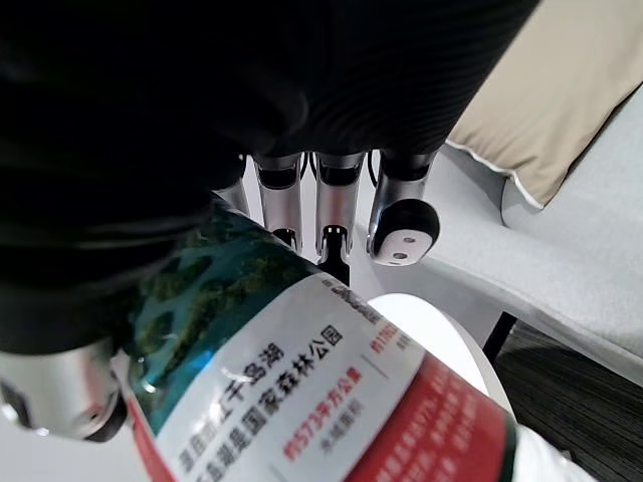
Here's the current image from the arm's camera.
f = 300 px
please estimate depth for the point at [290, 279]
7.0 centimeters
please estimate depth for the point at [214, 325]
6.2 centimeters
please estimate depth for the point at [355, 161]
11.2 centimeters
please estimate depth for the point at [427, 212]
11.1 centimeters
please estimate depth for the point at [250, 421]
5.3 centimeters
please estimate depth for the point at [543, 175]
45.5 centimeters
